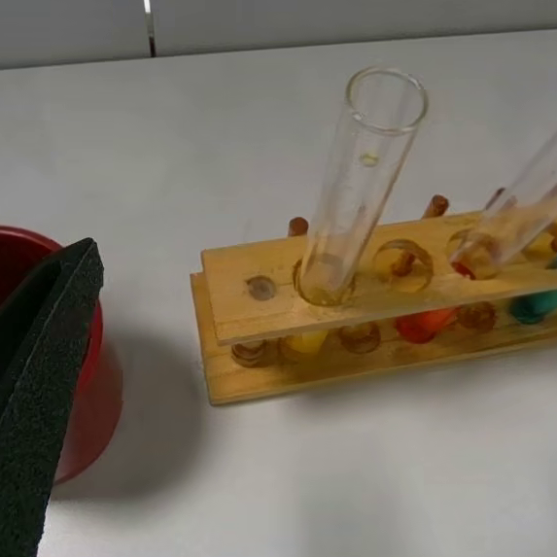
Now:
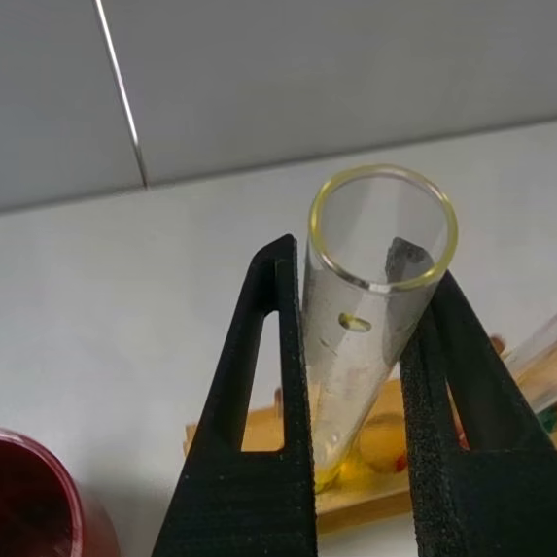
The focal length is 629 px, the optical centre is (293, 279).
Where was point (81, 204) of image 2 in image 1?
[86, 66]
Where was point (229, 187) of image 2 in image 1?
[238, 61]
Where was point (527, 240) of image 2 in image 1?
[527, 133]
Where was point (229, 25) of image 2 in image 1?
out of view
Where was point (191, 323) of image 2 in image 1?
[197, 184]
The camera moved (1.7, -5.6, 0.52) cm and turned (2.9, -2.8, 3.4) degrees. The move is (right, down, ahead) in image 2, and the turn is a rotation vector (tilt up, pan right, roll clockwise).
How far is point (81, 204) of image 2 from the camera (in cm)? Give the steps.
Same point in image 1: (86, 66)
Lens distortion: small
Without the rotation = (86, 66) rotated by (-2.9, 2.8, -3.4) degrees = (111, 115)
Disparity in y = 115 − 204 = -89 px
Pixels from centre = 115 − 279 = -164 px
Depth = (focal length × move down − pixels from centre × move ahead) / disparity = (629 × (-5.6) − (-164) × 0.52) / (-89) = (-3522.4 − (-85.28)) / (-89) = -3437.12 / (-89) = 38.6 cm
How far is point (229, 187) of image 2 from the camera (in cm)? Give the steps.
Same point in image 1: (238, 61)
Lens distortion: small
Without the rotation = (238, 61) rotated by (-2.9, 2.8, -3.4) degrees = (258, 99)
Disparity in y = 99 − 187 = -88 px
Pixels from centre = 99 − 279 = -180 px
Depth = (focal length × move down − pixels from centre × move ahead) / disparity = (629 × (-5.6) − (-180) × 0.52) / (-88) = (-3522.4 − (-93.6)) / (-88) = -3428.8 / (-88) = 39.0 cm
